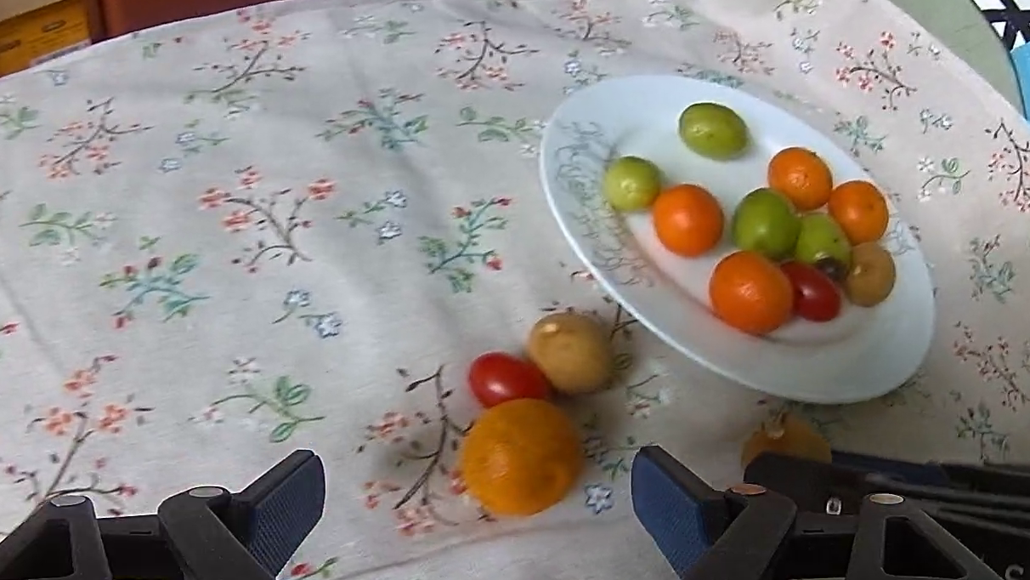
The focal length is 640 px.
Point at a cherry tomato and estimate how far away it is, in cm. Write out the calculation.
Pixel: (508, 378)
Opposite edges: (468, 383), (541, 372)
Apparent span = sqrt((541 - 468)**2 + (383 - 372)**2) = 74 px
Actual span ~ 2.3 cm
Depth = focal length * actual span / apparent span = 640 * 2.3 / 74 = 19.9 cm
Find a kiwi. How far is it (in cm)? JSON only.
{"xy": [571, 353], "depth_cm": 19.6}
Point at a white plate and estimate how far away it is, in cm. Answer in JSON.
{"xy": [881, 347], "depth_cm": 23.5}
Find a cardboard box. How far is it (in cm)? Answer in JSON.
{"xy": [5, 1], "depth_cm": 31.4}
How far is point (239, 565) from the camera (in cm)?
7.6
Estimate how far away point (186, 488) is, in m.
0.169
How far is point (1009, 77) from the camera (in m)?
0.264
